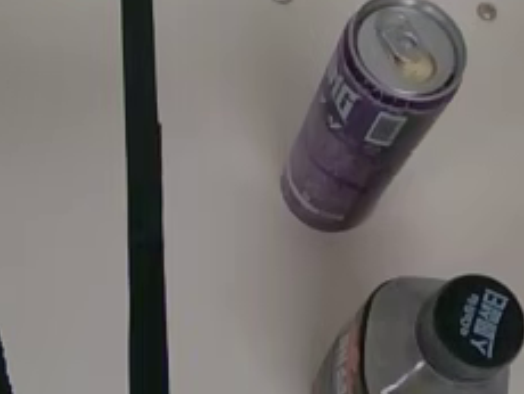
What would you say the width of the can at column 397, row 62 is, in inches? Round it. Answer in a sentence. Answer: The estimated width of the can at column 397, row 62 is 2 in.
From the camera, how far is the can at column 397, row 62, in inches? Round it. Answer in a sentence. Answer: In camera coordinates, the can at column 397, row 62 has a depth of 15 in.
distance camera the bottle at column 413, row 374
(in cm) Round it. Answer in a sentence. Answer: Looking through the camera, the bottle at column 413, row 374 is about 36 cm away.
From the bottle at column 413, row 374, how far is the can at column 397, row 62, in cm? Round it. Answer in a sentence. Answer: A string stretched from the bottle at column 413, row 374 to the can at column 397, row 62 would measure 14 cm.
